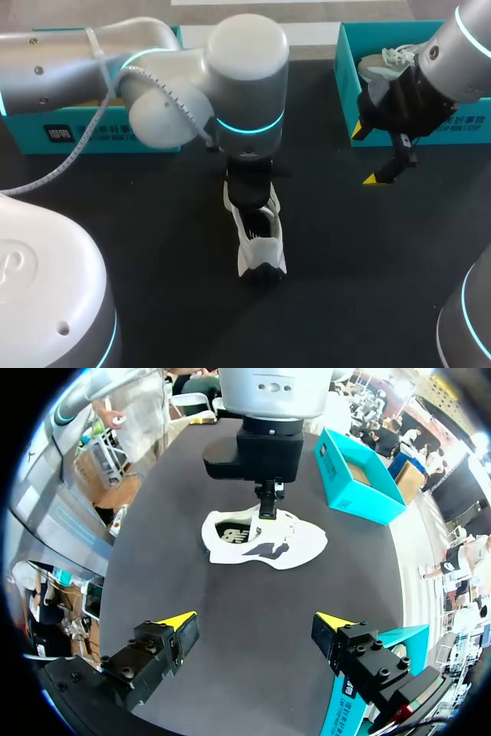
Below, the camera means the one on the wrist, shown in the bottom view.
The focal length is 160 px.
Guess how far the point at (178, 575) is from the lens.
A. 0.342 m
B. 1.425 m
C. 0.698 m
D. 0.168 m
A
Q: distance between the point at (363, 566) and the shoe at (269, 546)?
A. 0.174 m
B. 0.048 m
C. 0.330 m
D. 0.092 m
C
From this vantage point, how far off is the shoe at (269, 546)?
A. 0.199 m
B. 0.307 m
B
